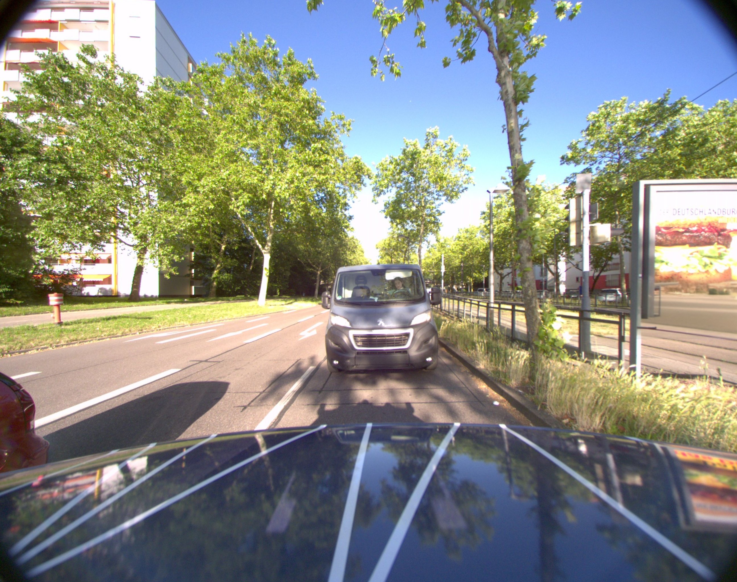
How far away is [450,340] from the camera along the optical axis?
23.2ft

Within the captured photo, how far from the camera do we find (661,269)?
3.17m

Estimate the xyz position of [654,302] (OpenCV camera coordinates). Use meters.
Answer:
(3.48, 0.11, 3.16)

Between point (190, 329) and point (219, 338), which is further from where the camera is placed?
point (190, 329)

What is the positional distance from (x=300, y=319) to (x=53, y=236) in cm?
1297

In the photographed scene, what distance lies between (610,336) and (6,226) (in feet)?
86.2

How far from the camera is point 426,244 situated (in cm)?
3006

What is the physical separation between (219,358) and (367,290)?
451cm

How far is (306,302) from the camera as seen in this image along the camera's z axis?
31.5 meters

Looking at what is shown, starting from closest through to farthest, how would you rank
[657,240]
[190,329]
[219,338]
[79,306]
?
[657,240] → [219,338] → [190,329] → [79,306]

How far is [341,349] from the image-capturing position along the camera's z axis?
4156 millimetres

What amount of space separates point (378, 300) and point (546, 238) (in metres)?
3.52

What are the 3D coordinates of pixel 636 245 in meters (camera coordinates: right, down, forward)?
(3.35, -0.61, 3.25)

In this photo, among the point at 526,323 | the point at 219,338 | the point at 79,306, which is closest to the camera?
the point at 526,323

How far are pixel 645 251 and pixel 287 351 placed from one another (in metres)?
7.69

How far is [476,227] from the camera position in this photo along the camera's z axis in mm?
40580

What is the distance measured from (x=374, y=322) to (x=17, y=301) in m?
21.2

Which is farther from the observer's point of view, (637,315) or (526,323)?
(526,323)

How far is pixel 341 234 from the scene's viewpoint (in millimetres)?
26328

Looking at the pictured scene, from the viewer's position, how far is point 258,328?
12.6 metres

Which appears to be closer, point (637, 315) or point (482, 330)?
point (637, 315)

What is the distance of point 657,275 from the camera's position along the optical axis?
3155 millimetres

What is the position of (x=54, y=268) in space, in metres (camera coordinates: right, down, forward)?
(-17.98, -1.42, 14.75)
